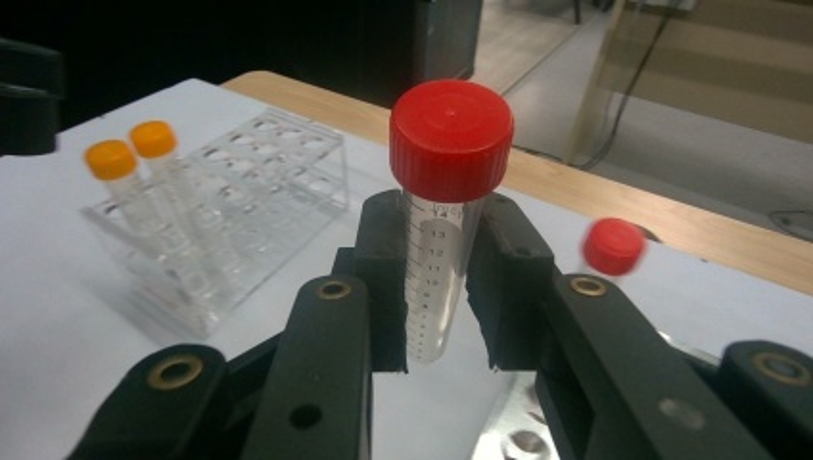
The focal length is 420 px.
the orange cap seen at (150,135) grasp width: 1.9 centimetres.
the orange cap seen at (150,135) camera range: 21.7 centimetres.
